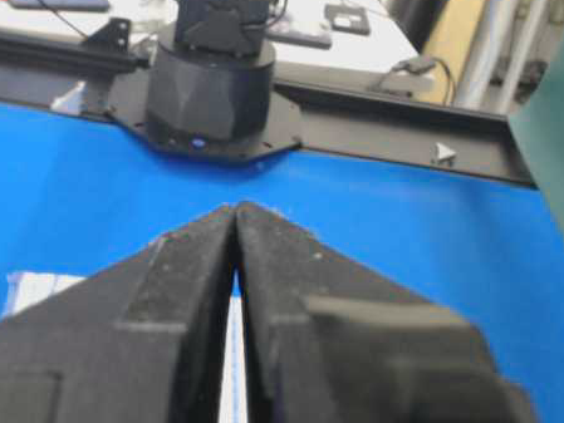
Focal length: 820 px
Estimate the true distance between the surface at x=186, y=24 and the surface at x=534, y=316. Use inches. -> Just about 13.5 inches.
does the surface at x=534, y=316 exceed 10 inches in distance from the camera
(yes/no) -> yes
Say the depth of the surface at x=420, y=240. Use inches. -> 26.7 inches.
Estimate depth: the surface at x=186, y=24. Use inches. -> It's 24.6 inches away.
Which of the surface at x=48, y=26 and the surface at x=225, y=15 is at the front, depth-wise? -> I'd say the surface at x=225, y=15.
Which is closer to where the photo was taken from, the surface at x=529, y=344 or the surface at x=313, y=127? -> The surface at x=529, y=344 is in front.
